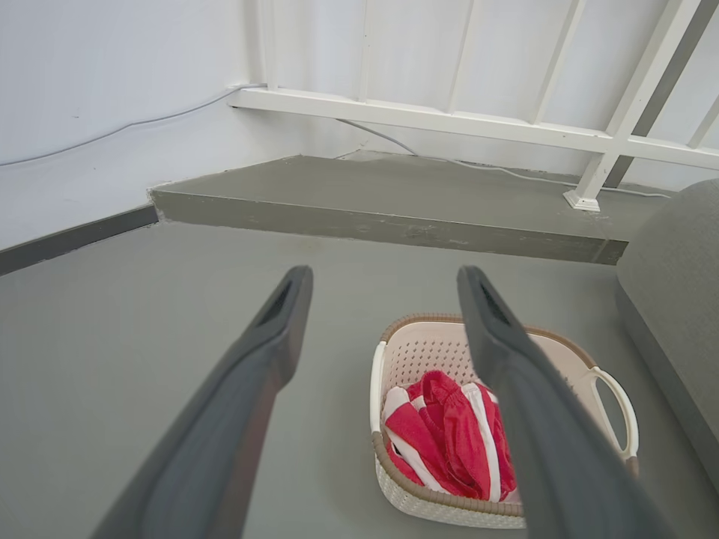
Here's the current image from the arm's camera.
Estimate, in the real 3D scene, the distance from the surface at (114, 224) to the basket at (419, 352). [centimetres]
approx 67.0 centimetres
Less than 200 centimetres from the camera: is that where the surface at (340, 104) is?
yes
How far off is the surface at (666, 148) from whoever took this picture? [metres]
Somewhere near 0.790 metres.
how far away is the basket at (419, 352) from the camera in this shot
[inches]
That's 20.7 inches.
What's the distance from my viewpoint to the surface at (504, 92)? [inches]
36.9 inches, roughly.
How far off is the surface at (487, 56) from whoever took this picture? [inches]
The camera is 34.8 inches from the surface at (487, 56).
